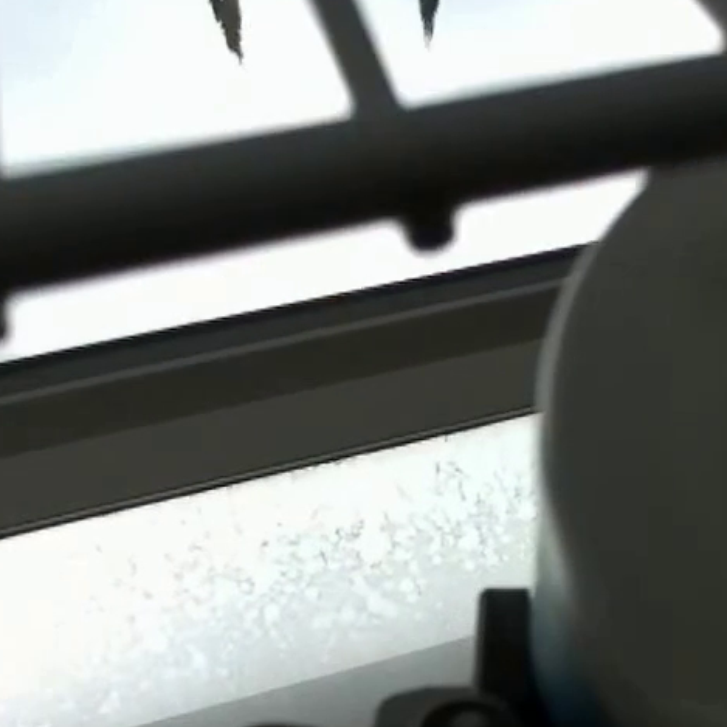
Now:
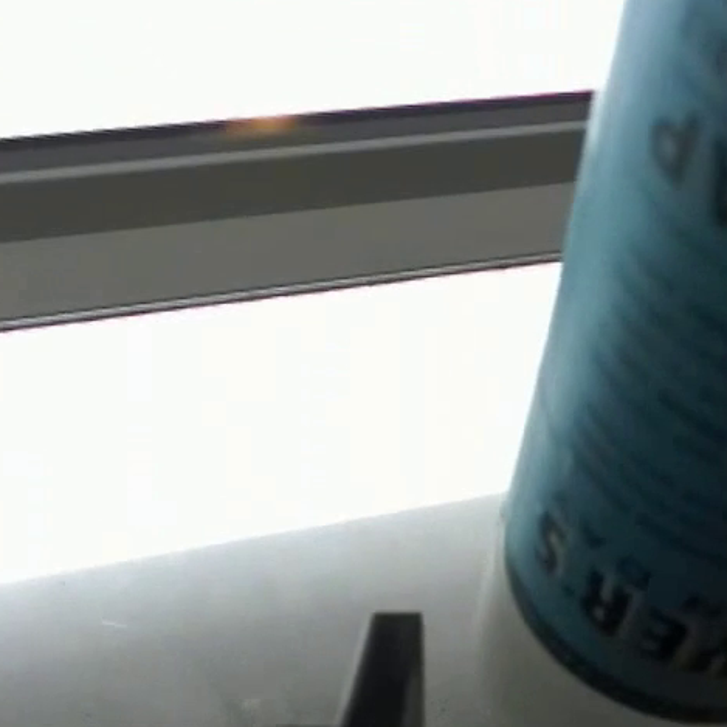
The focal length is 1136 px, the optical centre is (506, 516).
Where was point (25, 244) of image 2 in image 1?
[124, 429]
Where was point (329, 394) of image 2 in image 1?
[411, 539]
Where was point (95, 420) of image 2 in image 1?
[196, 584]
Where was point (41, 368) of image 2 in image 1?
[144, 540]
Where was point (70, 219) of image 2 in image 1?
[162, 403]
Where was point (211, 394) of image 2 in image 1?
[301, 549]
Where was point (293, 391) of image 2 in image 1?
[378, 539]
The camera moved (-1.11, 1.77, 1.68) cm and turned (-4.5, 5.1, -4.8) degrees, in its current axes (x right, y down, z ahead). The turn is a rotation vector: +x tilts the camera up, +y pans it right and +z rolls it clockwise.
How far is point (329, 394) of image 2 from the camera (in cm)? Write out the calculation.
In image 1: (411, 539)
Lens distortion: small
Without the rotation = (411, 539) rotated by (4.5, -5.1, 4.8) degrees = (310, 437)
Shift in y = 437 − 394 = 43 px
Pixels from centre = 437 − 516 = -79 px
Depth = (focal length × move down − pixels from centre × move ahead) / shift = (1136 × 1.77 − (-79) × 1.68) / 43 = (2010.72 − (-132.72)) / 43 = 2143.44 / 43 = 49.8 cm
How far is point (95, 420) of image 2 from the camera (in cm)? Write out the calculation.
In image 1: (196, 584)
Lens distortion: small
Without the rotation = (196, 584) rotated by (4.5, -5.1, 4.8) degrees = (84, 464)
Shift in y = 464 − 420 = 44 px
Pixels from centre = 464 − 516 = -52 px
Depth = (focal length × move down − pixels from centre × move ahead) / shift = (1136 × 1.77 − (-52) × 1.68) / 44 = (2010.72 − (-87.36)) / 44 = 2098.08 / 44 = 47.7 cm
